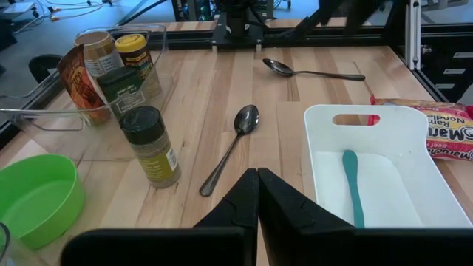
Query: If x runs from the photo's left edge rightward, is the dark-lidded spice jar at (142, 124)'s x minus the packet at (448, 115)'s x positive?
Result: no
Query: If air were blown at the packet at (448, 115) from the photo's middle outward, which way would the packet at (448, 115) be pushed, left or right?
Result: right
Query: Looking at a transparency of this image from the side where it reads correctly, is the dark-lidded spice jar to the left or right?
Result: left
